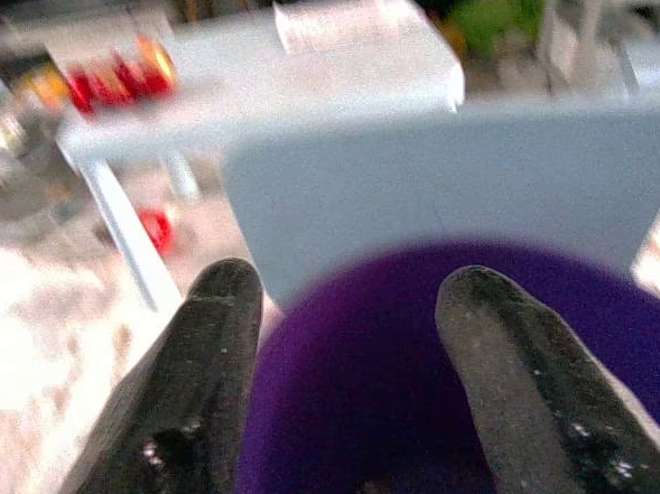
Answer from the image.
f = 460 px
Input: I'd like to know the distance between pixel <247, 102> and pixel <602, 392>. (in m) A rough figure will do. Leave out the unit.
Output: 0.83
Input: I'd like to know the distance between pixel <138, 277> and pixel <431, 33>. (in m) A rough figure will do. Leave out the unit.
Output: 0.79
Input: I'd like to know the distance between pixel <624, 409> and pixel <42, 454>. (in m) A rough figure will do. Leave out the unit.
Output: 1.09
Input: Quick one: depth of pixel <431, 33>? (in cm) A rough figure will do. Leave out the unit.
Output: 92
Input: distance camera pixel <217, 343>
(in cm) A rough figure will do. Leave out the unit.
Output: 7
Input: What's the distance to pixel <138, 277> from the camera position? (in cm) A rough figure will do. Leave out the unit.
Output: 96
